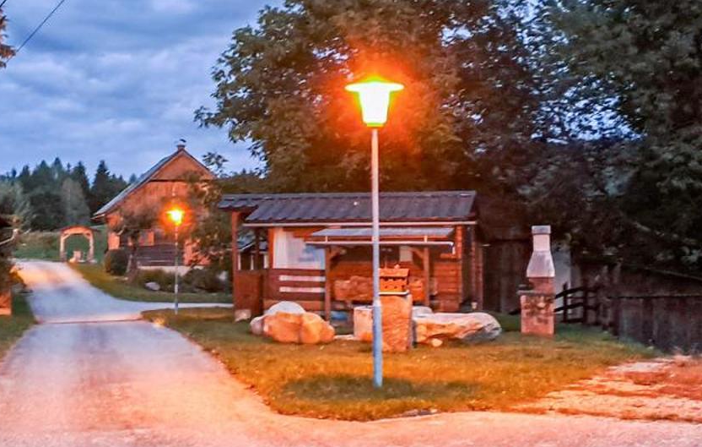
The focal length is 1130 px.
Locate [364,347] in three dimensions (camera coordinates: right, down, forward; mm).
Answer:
(197, 1982, 18165)

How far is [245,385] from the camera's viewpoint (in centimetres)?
1396

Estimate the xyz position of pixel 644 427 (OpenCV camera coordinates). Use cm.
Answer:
(266, 185, 1048)

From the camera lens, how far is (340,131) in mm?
32533

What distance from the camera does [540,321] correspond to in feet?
68.6

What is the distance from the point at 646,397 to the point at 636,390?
590 mm

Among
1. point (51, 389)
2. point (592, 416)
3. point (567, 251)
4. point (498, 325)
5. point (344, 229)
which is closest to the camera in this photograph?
point (592, 416)

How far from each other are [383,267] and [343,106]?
29.8 ft

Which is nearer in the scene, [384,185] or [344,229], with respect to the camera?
[344,229]

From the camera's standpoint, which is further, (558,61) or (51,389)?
(558,61)

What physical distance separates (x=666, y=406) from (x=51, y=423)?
20.7 ft

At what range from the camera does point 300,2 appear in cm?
3346

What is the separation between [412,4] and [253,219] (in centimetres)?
992

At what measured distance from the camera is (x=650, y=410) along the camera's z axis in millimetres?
11559

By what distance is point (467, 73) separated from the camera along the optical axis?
31.4 m

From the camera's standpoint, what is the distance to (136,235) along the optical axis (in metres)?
55.0

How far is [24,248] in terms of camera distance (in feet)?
253

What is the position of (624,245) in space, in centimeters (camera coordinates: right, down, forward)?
(649, 52, 2732)

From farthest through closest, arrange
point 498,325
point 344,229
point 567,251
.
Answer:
point 567,251 > point 344,229 > point 498,325

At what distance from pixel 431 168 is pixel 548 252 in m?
10.4

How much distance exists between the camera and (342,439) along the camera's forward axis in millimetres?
9998

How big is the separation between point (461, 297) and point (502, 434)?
15.5 metres

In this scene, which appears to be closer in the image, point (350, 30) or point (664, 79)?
point (664, 79)
